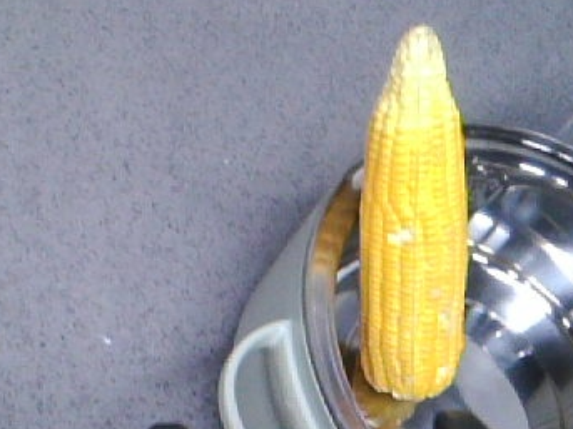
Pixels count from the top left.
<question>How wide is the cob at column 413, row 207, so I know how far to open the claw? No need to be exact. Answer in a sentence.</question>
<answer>The true width of the cob at column 413, row 207 is 46 millimetres.</answer>
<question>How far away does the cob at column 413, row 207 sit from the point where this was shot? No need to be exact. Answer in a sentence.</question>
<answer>The cob at column 413, row 207 is at a depth of 344 millimetres.</answer>
